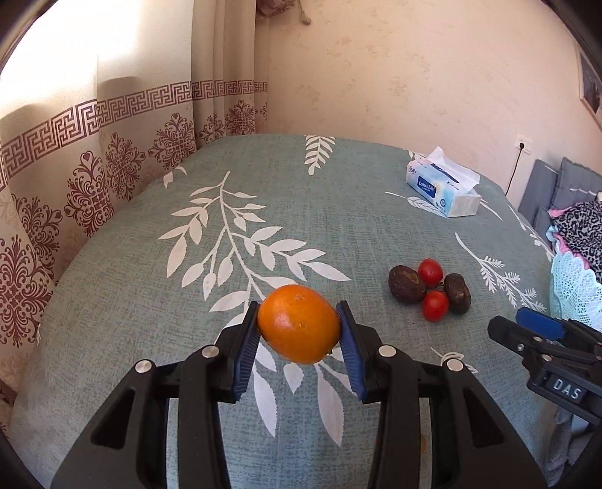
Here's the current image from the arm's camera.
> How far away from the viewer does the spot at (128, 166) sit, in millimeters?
360 millimeters
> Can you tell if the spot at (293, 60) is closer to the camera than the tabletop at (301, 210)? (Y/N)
N
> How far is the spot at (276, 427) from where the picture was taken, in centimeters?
11.5 centimeters
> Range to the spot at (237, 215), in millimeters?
280 millimeters
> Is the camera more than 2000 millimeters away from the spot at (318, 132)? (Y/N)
N
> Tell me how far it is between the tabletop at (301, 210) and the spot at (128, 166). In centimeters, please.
37.7 centimeters
